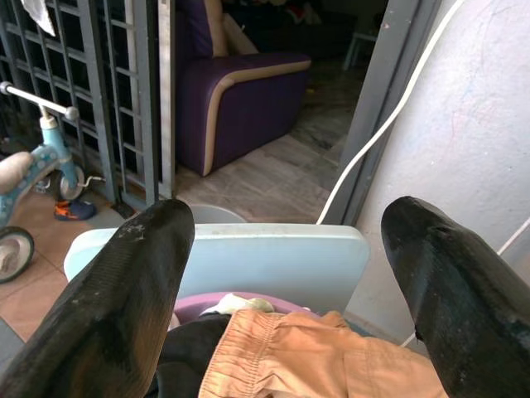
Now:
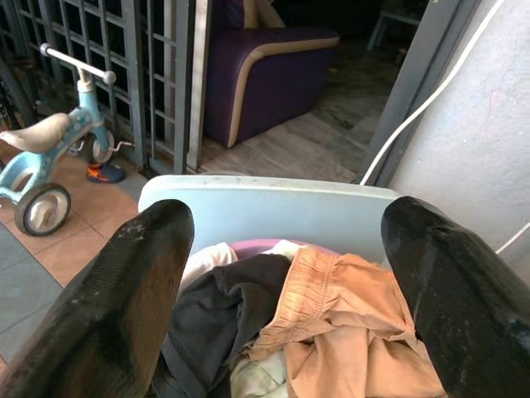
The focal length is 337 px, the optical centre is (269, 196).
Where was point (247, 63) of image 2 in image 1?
[217, 91]
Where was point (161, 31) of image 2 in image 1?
[124, 64]
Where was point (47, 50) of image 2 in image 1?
[7, 88]
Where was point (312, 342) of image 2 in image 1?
out of view
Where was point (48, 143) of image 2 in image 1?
[8, 184]
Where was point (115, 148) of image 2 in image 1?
[85, 184]
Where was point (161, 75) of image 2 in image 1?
[128, 107]
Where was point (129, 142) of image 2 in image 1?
[99, 176]
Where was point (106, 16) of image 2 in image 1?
[68, 52]
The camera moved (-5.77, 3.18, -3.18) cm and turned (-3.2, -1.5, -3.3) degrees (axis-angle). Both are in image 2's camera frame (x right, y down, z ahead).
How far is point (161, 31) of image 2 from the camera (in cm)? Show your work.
Same point in image 1: (124, 64)
Lens distortion: small
Corrected for the turn = (124, 64) rotated by (3.2, 1.5, 3.3) degrees = (139, 35)
Shift in x = 139 − 161 = -22 px
Pixels from centre = 139 − 269 = -130 px
Depth = (focal length × move right − pixels from centre × move ahead) / shift = (337 × (-5.77) − (-130) × (-3.18)) / (-22) = (-1944.49 − 413.4) / (-22) = -2357.89 / (-22) = 107.2 cm
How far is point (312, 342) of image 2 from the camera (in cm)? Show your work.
Same point in image 1: out of view, so can't triangulate
Depth by eye ≈ 32.6 cm
